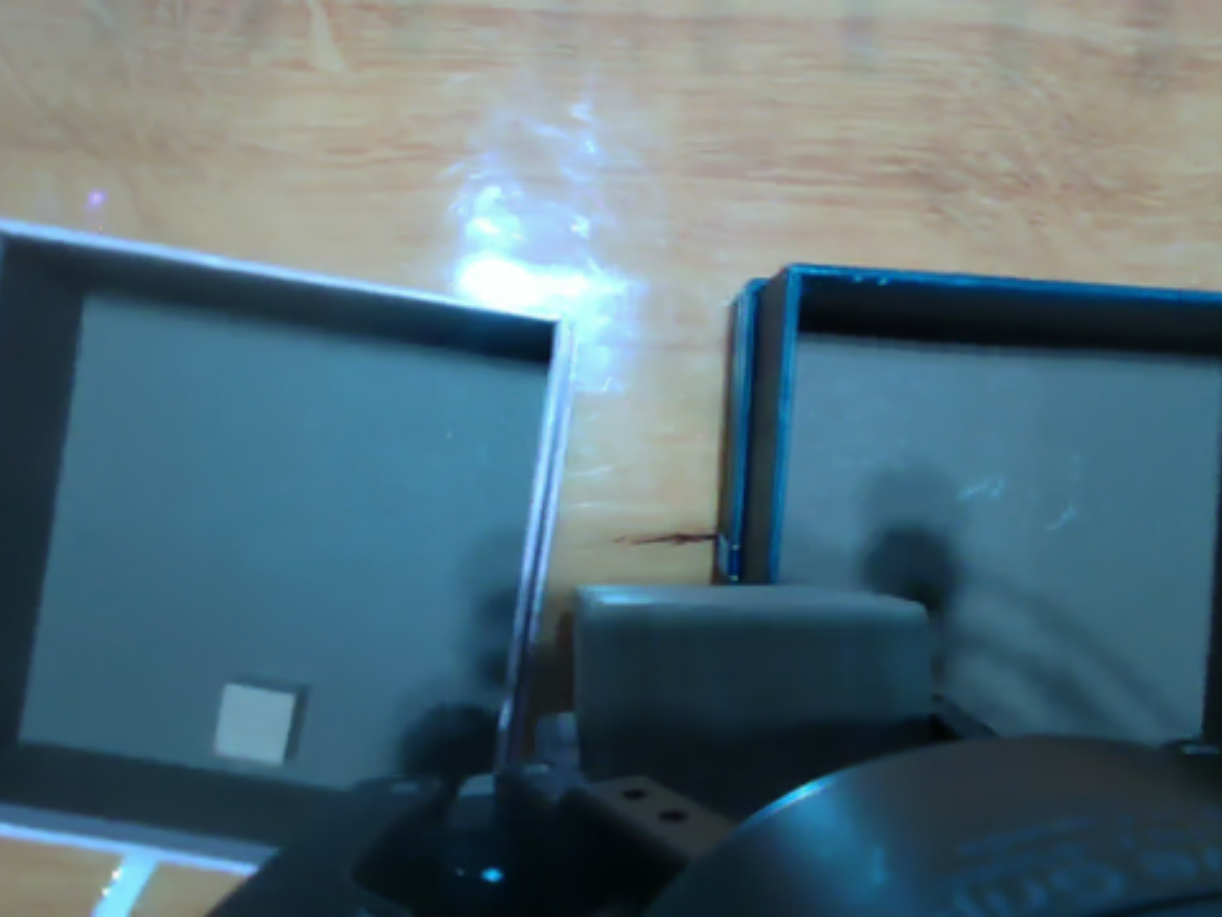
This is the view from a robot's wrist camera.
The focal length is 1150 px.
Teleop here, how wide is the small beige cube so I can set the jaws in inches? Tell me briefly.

The real width of the small beige cube is roughly 0.8 inches.

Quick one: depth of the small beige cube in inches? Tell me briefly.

The camera is separated from the small beige cube by 12.7 inches.

